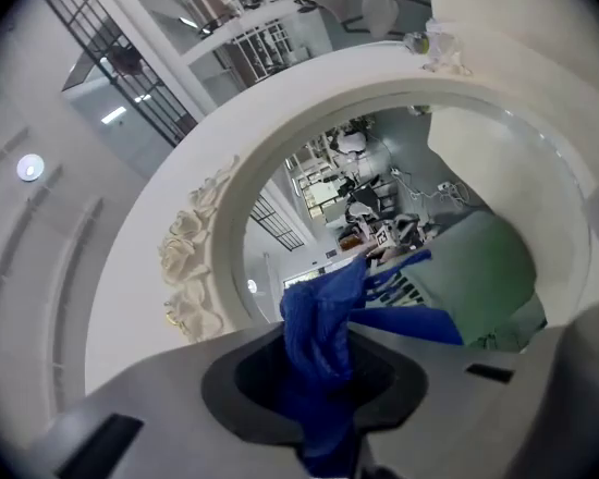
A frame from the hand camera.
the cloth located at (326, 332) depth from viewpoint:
8.7 cm
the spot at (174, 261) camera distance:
15.6 cm
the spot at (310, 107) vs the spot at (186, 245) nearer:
the spot at (186, 245)
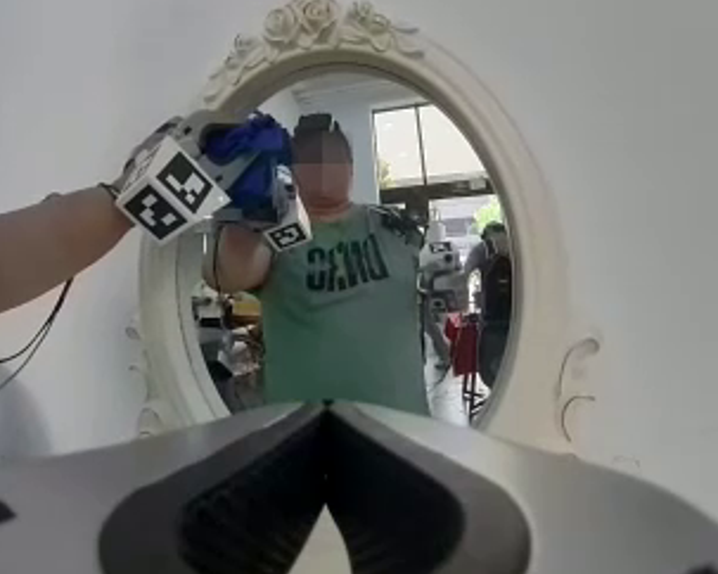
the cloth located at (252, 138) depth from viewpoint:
40.3 cm
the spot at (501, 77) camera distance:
32.9 cm
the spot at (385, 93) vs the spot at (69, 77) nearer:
the spot at (385, 93)
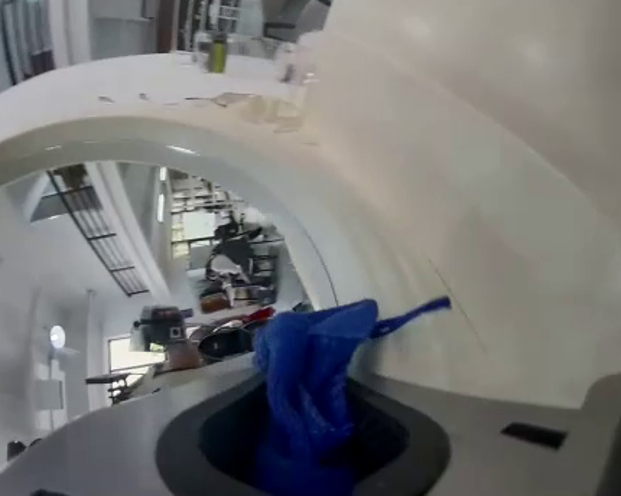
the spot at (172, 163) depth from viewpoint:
21.5 cm
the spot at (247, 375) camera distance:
8.5 cm
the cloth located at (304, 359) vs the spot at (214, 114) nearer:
the cloth located at (304, 359)
